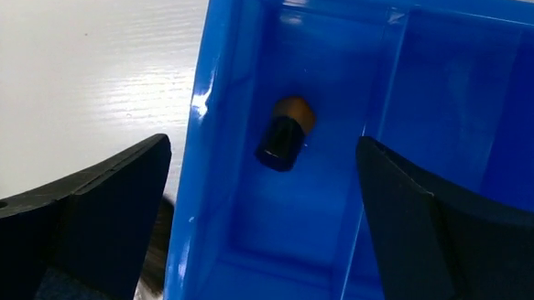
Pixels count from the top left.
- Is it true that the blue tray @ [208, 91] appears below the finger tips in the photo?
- no
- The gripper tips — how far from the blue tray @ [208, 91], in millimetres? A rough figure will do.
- 39mm
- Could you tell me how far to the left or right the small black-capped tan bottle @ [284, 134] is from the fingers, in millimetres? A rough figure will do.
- right: 11mm
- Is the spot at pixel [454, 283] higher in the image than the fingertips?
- no
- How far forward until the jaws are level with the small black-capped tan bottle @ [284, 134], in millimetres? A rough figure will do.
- 34mm
